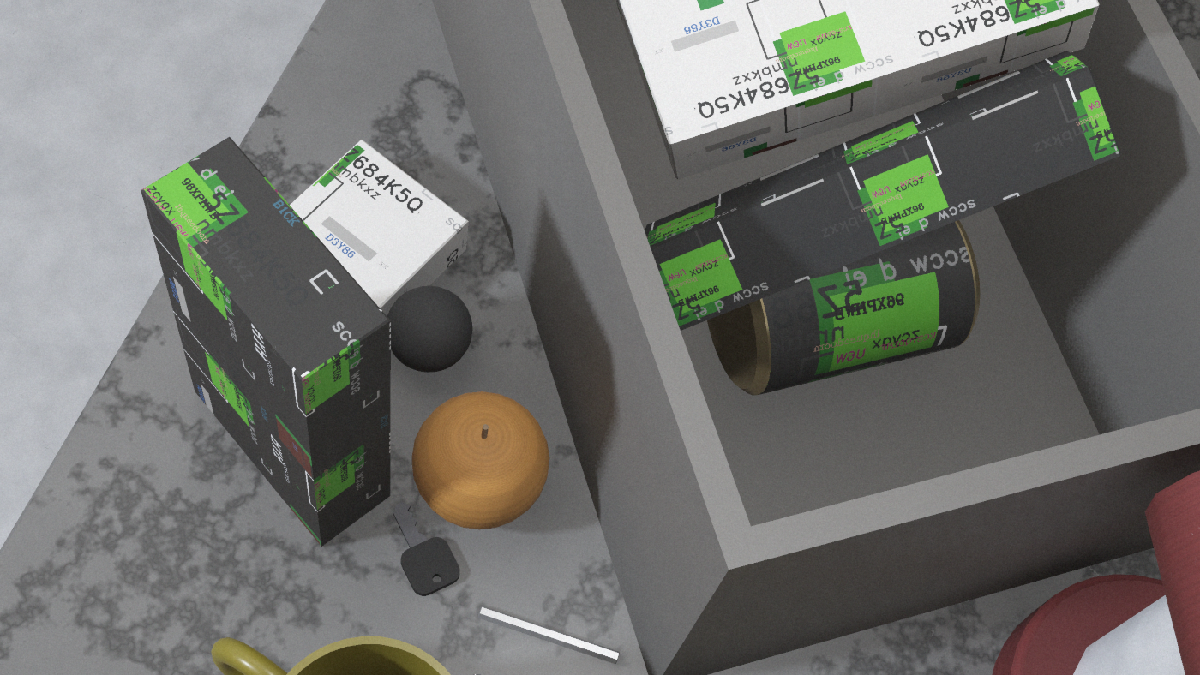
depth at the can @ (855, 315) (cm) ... 69.9
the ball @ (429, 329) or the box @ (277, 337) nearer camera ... box
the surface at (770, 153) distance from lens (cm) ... 81.0
